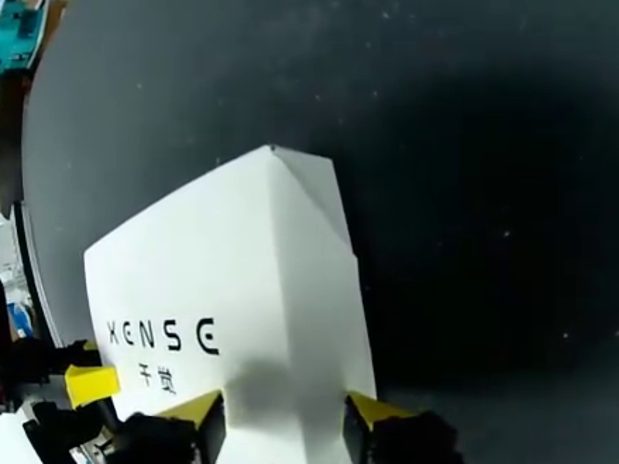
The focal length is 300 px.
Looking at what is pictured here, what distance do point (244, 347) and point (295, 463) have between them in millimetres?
53

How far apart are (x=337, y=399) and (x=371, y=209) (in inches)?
3.07

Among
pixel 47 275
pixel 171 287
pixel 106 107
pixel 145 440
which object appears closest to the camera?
pixel 145 440

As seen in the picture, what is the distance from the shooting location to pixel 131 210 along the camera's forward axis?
20.6 centimetres

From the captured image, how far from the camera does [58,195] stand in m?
0.310

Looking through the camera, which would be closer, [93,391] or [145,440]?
[145,440]

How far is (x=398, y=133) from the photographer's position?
0.111 metres

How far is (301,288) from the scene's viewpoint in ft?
0.317

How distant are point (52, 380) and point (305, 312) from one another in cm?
17.5

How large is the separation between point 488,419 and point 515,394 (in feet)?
0.063

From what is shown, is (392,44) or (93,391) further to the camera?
(93,391)

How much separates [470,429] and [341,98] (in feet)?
0.545

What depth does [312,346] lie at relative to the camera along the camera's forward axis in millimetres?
97

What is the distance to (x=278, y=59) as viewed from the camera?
130 mm

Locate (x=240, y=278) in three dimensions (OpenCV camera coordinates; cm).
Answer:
(-2.4, 1.6, 9.9)

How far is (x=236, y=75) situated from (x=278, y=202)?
93 millimetres

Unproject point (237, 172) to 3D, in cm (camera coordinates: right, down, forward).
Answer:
(-2.5, -2.1, 10.1)

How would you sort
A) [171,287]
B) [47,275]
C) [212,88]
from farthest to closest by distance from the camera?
[47,275] → [212,88] → [171,287]

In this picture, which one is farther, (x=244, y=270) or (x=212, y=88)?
(x=212, y=88)

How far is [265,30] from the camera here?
13.0cm

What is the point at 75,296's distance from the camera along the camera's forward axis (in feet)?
1.073

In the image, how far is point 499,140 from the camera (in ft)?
0.304

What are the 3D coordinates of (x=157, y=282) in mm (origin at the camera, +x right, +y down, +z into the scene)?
(-71, 22, 124)
